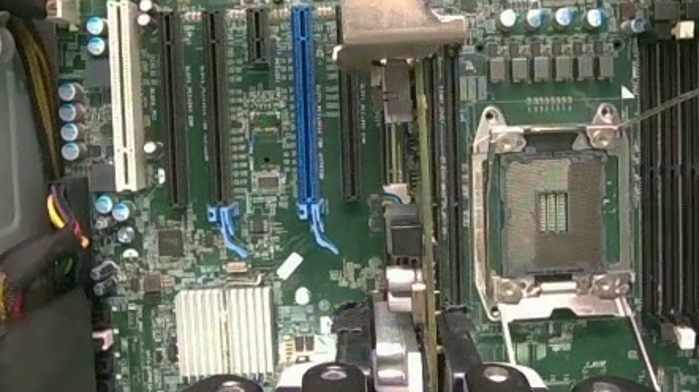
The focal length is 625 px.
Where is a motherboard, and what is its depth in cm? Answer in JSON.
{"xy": [271, 149], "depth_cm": 29.4}
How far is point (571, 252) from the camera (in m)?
0.30
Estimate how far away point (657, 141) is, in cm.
29.8
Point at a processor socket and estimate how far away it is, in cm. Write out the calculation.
Pixel: (554, 211)
Edges: (548, 124), (554, 312)
Span in pixels = sqrt((554 - 548)**2 + (312 - 124)**2) = 188 px
True span ~ 8.7 cm
Distance = focal length * true span / span in pixels = 625 * 8.7 / 188 = 28.9 cm
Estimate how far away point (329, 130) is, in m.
0.29
